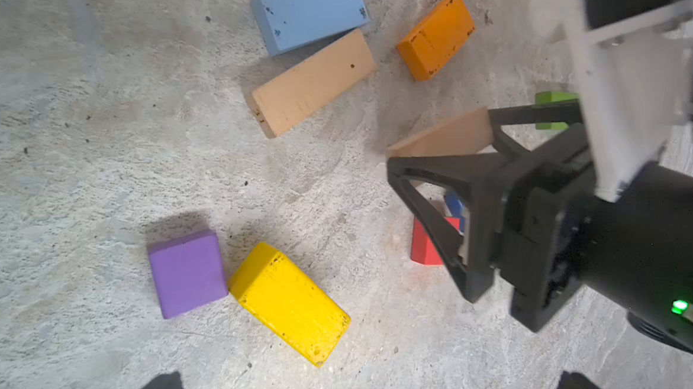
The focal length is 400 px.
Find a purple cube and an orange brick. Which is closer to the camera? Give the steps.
Purple cube: at (186, 260), depth ~ 18.1 cm
Orange brick: at (426, 48), depth ~ 25.8 cm
Comparison: 18.1 < 25.8
Closer: purple cube
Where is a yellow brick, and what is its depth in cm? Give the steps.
Location: (277, 292)
Edge pixels: (242, 263), (338, 341)
Size in pixels = sqrt((338 - 242)**2 + (341 - 263)**2) = 124 px
Actual size ~ 6.2 cm
Depth = focal length * actual size / size in pixels = 400 * 6.2 / 124 = 20.0 cm
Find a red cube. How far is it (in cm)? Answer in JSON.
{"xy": [422, 255], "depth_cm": 26.2}
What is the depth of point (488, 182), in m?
0.15
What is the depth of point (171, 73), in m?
0.19
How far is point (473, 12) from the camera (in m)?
0.30
